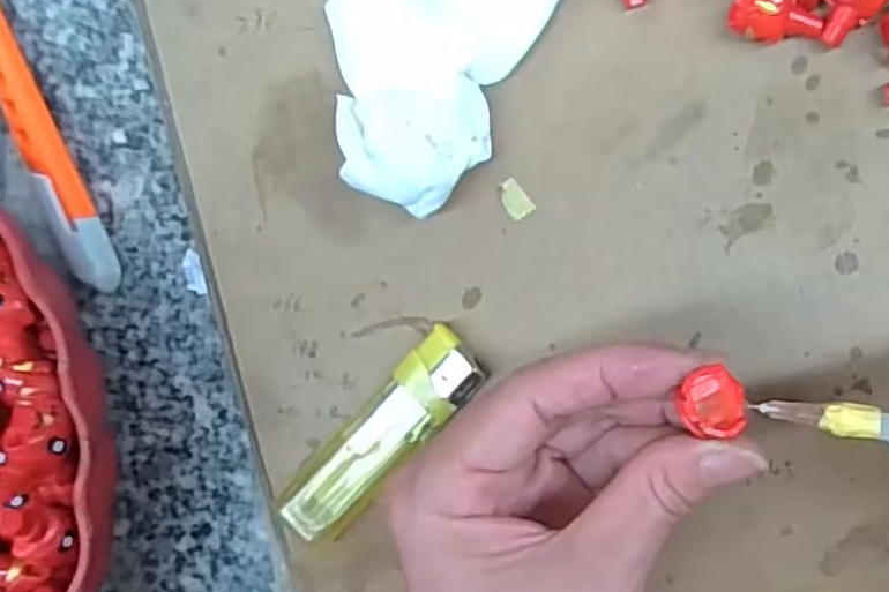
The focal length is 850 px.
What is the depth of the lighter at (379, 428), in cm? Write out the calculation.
Opposite edges: (465, 347), (289, 527)
Physical span: about 8.0 cm
Apparent span = sqrt((465 - 289)^2 + (527 - 347)^2) = 252 px
Depth = focal length * physical span / apparent span = 850 * 8.0 / 252 = 27.0 cm
